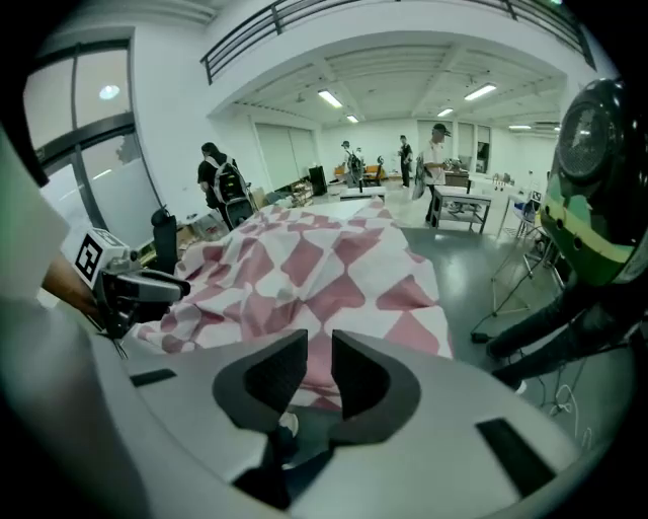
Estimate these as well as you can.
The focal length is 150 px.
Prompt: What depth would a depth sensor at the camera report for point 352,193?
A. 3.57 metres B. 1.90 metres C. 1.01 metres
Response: B

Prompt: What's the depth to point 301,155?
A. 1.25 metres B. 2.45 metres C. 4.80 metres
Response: C

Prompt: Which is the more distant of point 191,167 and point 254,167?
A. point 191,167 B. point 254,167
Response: B

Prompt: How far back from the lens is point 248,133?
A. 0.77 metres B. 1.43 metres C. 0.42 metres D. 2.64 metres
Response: D

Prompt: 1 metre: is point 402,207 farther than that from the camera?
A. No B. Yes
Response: B

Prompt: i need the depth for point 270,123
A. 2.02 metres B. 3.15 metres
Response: B

